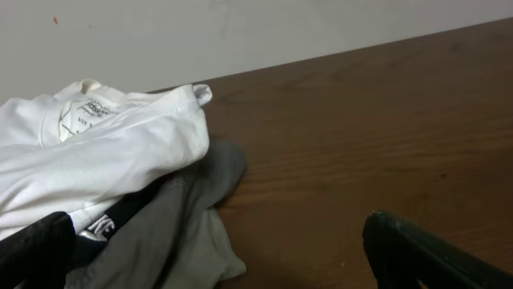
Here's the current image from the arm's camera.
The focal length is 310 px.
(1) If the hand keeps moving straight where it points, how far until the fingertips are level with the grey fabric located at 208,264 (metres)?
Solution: 0.097 metres
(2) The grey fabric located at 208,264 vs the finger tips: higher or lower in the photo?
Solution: lower
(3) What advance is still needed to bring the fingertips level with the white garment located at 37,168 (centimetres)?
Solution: 10.0 centimetres
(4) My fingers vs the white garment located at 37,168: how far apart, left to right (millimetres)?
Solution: left: 123 millimetres
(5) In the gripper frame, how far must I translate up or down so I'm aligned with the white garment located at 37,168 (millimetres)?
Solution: down: 50 millimetres
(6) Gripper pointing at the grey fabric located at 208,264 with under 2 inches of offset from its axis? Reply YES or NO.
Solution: NO
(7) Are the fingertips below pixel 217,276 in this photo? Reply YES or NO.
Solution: NO
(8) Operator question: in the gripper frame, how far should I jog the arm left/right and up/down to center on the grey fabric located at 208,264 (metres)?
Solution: left: 0.009 metres / down: 0.139 metres
